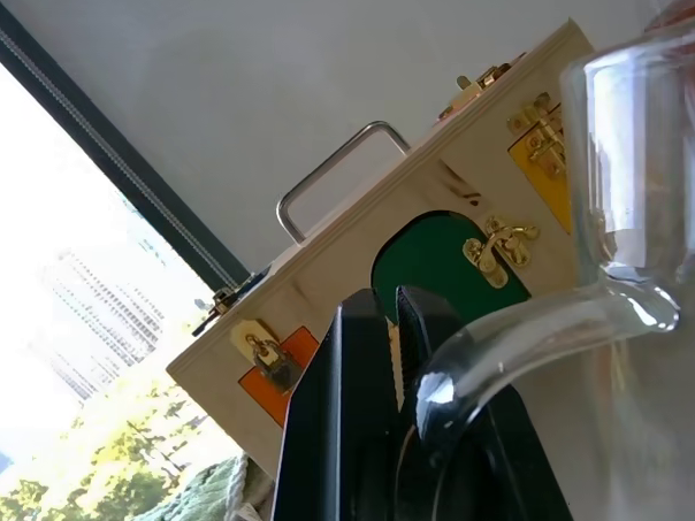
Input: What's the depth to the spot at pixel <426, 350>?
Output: 2.9 in
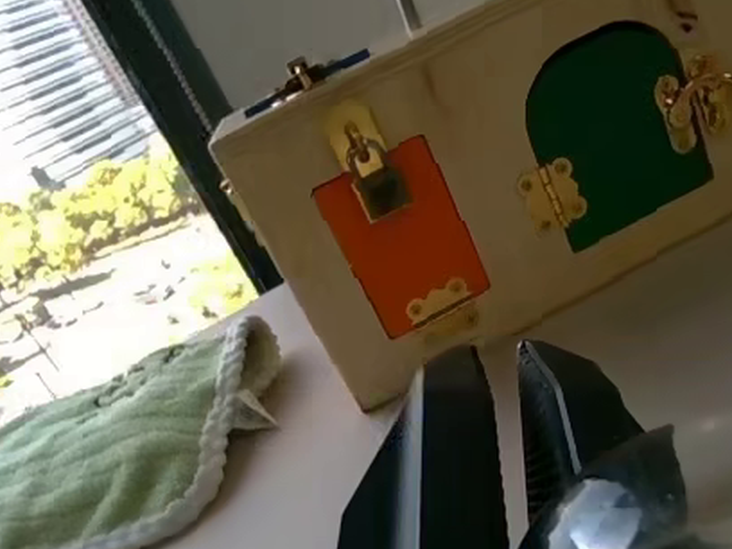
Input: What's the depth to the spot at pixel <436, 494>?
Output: 2.5 in
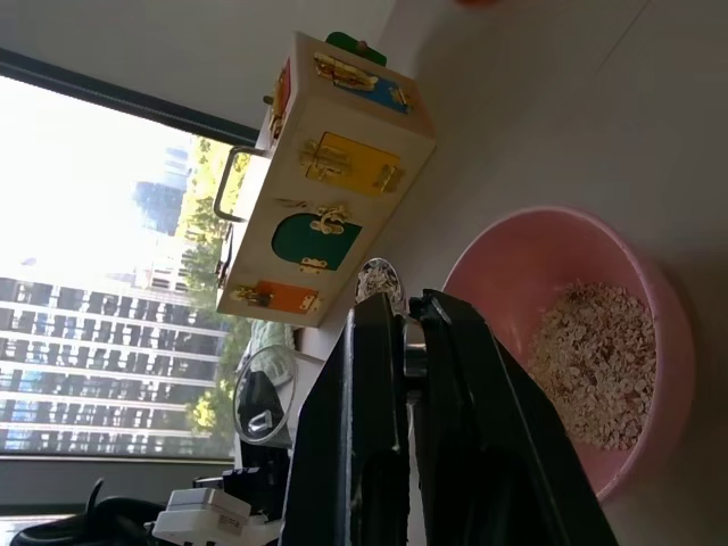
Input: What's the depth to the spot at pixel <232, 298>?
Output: 19.3 in
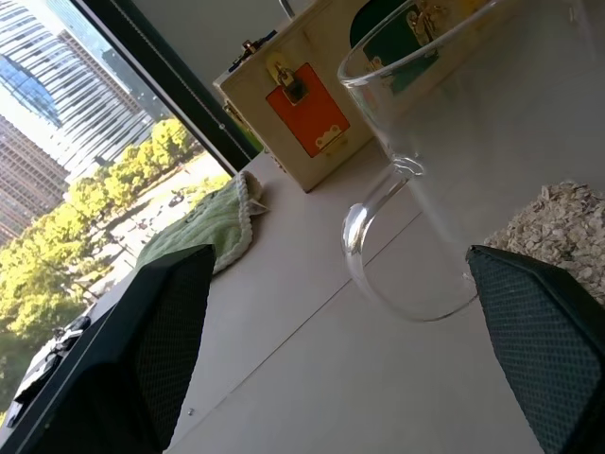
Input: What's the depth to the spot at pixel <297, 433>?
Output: 7.2 in
